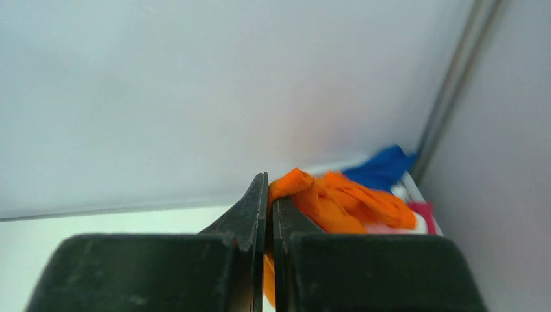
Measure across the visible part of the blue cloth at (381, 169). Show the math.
True size ≈ 7.5 cm
Opposite edges: (374, 154), (391, 187)
Size in the image = √((391 − 374)² + (187 − 154)²) = 37 px
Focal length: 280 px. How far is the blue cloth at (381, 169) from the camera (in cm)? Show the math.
Depth = focal length × true size / size in the image = 280 × 7.5 / 37 = 56.8 cm
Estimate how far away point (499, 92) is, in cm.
37.6
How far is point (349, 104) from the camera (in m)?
0.51
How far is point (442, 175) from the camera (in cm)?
53.9
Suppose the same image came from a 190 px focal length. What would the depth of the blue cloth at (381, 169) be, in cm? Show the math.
Depth = focal length × true size / size in the image = 190 × 7.5 / 37 = 38.5 cm
